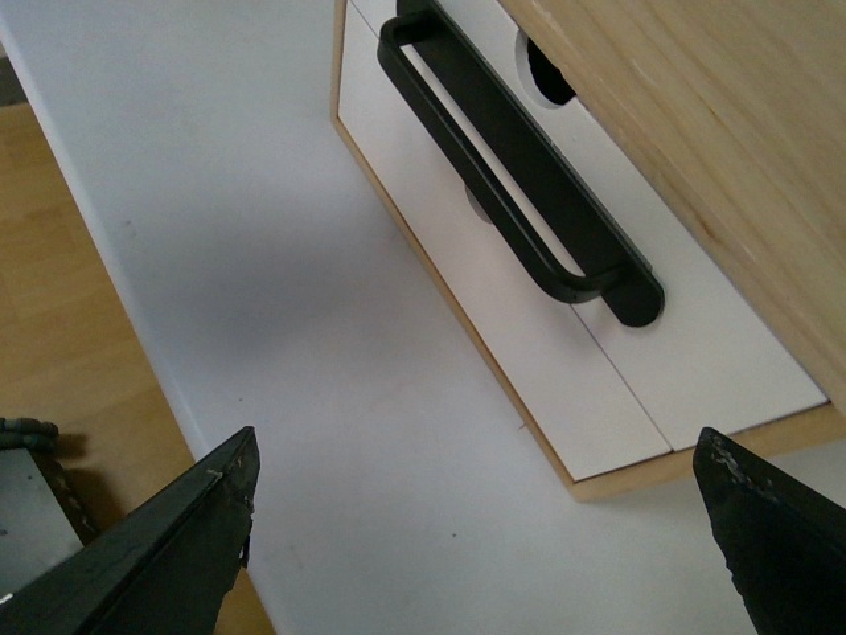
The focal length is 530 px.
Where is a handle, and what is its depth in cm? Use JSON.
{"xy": [617, 277], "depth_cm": 21.0}
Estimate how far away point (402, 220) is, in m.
0.393
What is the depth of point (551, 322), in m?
0.276
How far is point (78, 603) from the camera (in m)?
0.059
